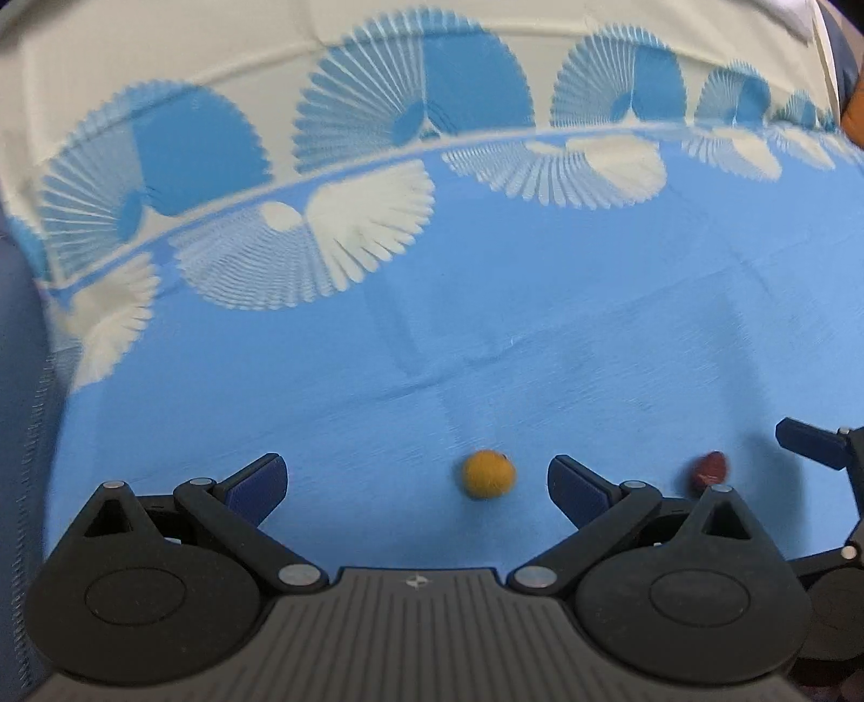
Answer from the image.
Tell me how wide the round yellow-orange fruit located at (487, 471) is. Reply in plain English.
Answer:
The round yellow-orange fruit located at (487, 471) is roughly 2.9cm across.
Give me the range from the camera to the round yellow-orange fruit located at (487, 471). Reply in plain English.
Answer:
In this image, the depth of the round yellow-orange fruit located at (487, 471) is roughly 20.1cm.
